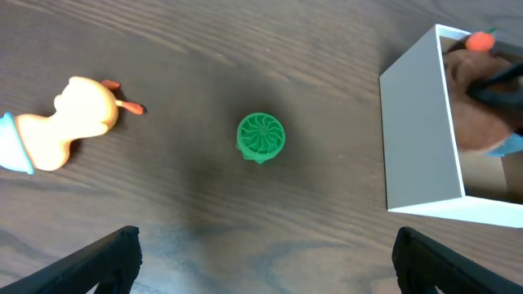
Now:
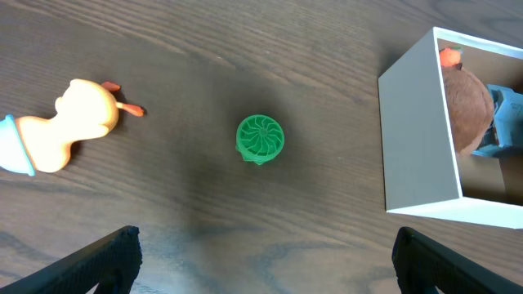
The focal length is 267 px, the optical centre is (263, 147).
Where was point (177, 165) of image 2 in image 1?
[177, 163]
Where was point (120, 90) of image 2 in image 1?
[120, 88]
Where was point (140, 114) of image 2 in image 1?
[139, 112]
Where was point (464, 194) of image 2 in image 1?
[467, 193]
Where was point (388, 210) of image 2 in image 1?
[390, 209]
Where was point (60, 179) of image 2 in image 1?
[60, 177]
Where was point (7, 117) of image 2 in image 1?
[6, 115]
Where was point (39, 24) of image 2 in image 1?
[38, 21]
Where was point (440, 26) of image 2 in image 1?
[443, 24]
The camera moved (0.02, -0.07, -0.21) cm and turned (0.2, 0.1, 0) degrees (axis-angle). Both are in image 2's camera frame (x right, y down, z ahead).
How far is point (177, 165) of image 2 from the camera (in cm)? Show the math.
Same point in image 1: (177, 163)
Lens distortion: small
With the camera's turn undone = (177, 163) rotated by (-0.2, -0.1, 0) degrees = (176, 164)
Parallax in x = 176 - 177 = -1 px, too small to triangulate
Depth by eye ~ 28.0 cm
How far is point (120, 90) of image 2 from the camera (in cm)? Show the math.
Same point in image 1: (120, 88)
Lens distortion: small
With the camera's turn undone = (120, 88) rotated by (-0.2, -0.1, 0) degrees = (120, 89)
Parallax in y = 89 - 90 = -1 px, too small to triangulate
Depth by eye ~ 29.3 cm
